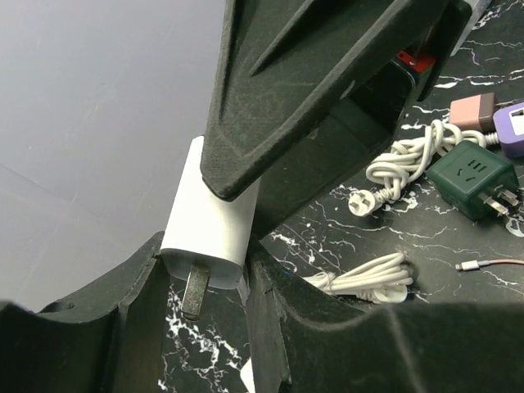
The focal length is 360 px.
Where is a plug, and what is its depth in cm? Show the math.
Pixel: (472, 175)
Edges: (451, 150), (505, 213)
Size in the image = sqrt((505 - 451)**2 + (213 - 150)**2) = 83 px
Actual size ~ 8.2 cm
Depth = focal length * actual size / size in the image = 360 * 8.2 / 83 = 35.6 cm
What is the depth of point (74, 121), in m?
0.604
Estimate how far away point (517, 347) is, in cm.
3.1
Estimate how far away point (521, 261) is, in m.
0.346
